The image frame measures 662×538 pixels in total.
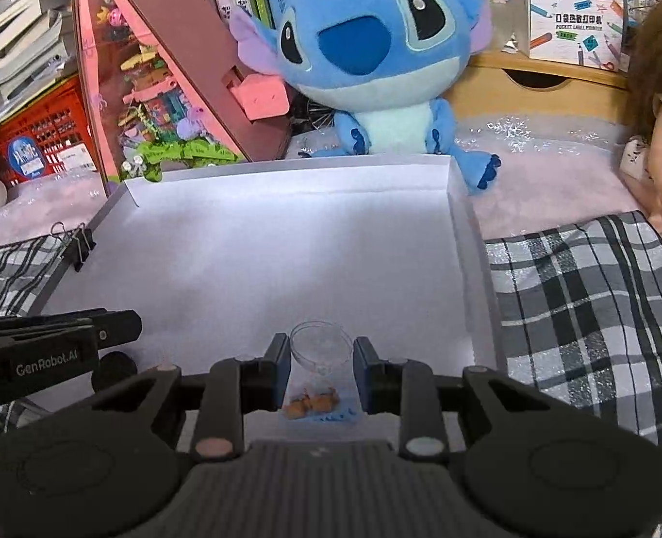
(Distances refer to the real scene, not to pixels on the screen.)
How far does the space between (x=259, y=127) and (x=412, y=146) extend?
0.436ft

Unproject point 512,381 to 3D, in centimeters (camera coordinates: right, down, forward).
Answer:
(4.4, 2.8, 7.8)

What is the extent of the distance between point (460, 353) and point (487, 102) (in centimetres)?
25.6

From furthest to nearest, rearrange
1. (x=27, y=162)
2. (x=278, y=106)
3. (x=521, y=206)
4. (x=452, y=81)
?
(x=27, y=162) > (x=278, y=106) > (x=521, y=206) > (x=452, y=81)

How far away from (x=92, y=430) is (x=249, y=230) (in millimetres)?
216

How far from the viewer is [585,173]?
26.5cm

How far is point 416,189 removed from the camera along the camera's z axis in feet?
0.87

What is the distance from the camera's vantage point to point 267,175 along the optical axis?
0.896 feet

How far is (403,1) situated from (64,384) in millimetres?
328

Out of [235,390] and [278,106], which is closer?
[235,390]

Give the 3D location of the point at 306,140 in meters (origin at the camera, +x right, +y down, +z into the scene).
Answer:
(-0.023, -0.126, 0.341)

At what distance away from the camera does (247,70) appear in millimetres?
284

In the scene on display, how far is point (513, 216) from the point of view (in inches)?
9.56

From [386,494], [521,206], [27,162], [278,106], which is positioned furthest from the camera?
[27,162]

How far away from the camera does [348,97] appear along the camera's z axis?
0.23 meters

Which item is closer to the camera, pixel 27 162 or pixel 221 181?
pixel 221 181

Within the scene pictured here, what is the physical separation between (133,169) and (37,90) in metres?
0.19

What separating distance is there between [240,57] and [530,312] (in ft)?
0.97

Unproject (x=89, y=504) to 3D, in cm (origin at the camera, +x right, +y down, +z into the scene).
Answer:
(-3.5, 3.5, 3.6)

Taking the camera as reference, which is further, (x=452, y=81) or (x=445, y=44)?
(x=452, y=81)

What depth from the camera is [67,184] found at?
0.38 metres

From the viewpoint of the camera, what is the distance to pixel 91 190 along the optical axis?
0.36m

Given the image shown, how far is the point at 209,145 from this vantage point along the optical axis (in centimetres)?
27.8
